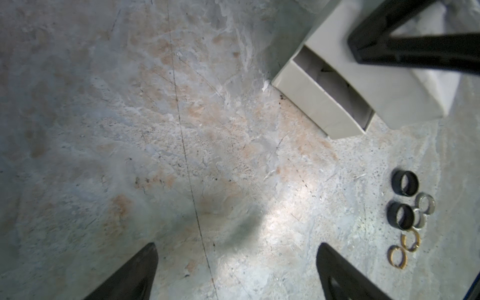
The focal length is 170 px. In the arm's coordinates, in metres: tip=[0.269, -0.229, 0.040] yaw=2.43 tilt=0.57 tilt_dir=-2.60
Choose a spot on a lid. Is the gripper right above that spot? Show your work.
Lid: pixel (376, 85)
Where the gripper would land: (229, 227)
Offset right in the picture ~ 0.075 m
Offset up in the picture ~ 0.085 m
Picture right, in the arm's axes = (cos(yaw), sin(yaw)) = (cos(2.43), sin(2.43)) = (-0.757, 0.653)
Picture up, in the arm's axes = (-sin(yaw), cos(yaw)) = (-0.653, -0.757)
Move = offset right * picture right + offset up * picture up = 0.075 * (-0.757, 0.653) + 0.085 * (-0.653, -0.757) = (-0.112, -0.015) m
New position = tip + move = (0.269, -0.229) + (-0.112, -0.015) = (0.157, -0.244) m
Length of the move = sqrt((-0.112)**2 + (-0.015)**2) = 0.113 m
Lined up (within 0.02 m)? 0.113 >= 0.02, so no
